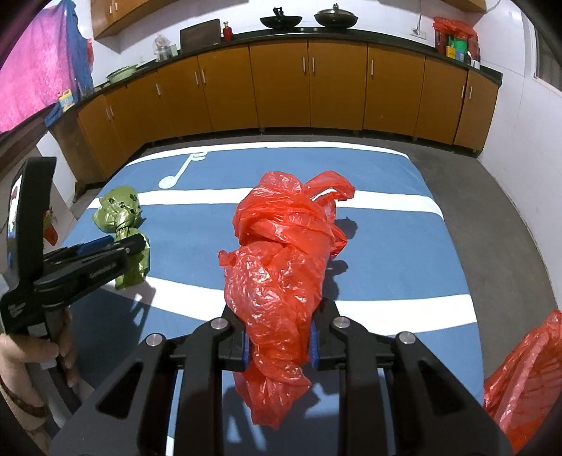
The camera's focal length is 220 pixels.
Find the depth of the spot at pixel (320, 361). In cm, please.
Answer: Depth: 6.5 cm.
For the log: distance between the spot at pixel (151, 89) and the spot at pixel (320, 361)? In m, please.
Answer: My estimate is 1.967 m.
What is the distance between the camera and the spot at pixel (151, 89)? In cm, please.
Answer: Its depth is about 124.5 cm.
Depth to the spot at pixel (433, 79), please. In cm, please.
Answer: About 92.7 cm from the camera.
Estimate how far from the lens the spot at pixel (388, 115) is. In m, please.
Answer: Around 1.242 m.
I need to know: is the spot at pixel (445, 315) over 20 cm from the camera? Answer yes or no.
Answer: No
